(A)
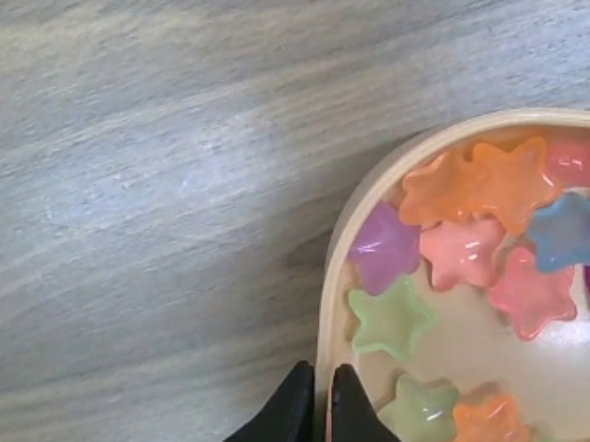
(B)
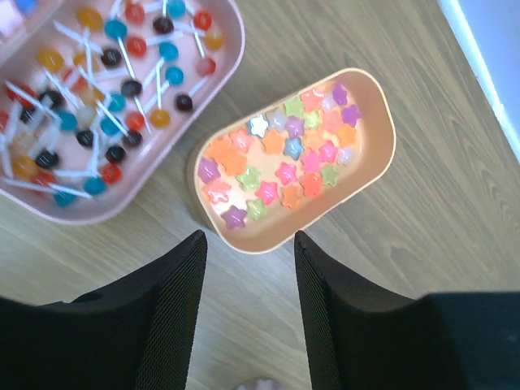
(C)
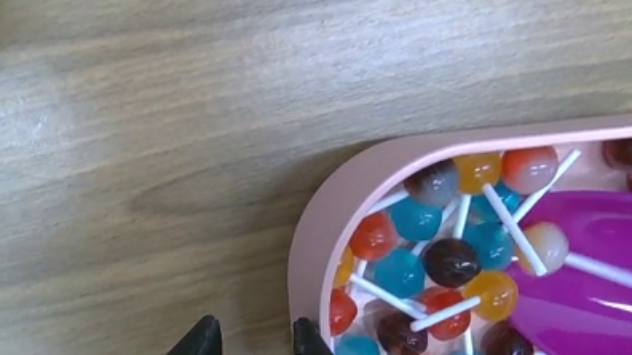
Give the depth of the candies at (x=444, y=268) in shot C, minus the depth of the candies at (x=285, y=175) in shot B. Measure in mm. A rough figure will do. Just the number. -135
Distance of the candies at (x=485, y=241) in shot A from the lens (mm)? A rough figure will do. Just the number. 159
